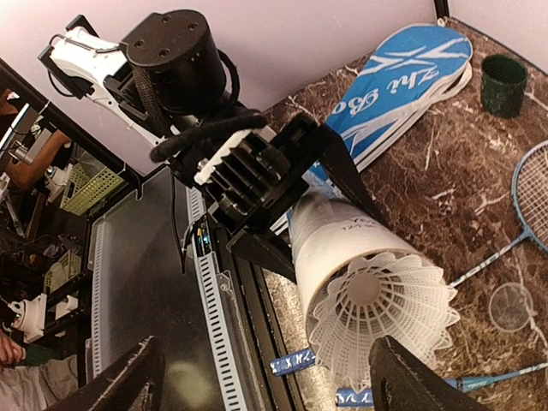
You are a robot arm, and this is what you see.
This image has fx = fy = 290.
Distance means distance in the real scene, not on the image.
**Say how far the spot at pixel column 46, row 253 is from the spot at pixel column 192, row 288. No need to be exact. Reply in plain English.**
The spot at pixel column 192, row 288 lies at a distance from the spot at pixel column 46, row 253 of about 295 cm.

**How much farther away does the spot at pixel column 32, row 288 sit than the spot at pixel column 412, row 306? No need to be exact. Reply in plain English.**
Depth-wise, the spot at pixel column 32, row 288 exceeds the spot at pixel column 412, row 306 by 199 cm.

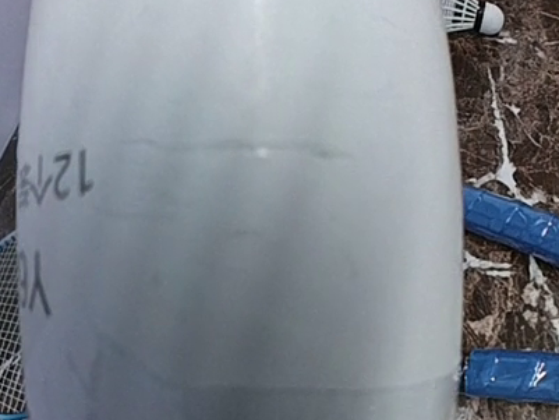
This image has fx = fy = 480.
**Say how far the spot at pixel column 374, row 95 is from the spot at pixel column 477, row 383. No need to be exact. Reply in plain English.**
The spot at pixel column 477, row 383 lies at a distance from the spot at pixel column 374, row 95 of about 22 cm.

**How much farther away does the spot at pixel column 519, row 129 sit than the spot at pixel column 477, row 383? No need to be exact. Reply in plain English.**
Depth-wise, the spot at pixel column 519, row 129 exceeds the spot at pixel column 477, row 383 by 9 cm.

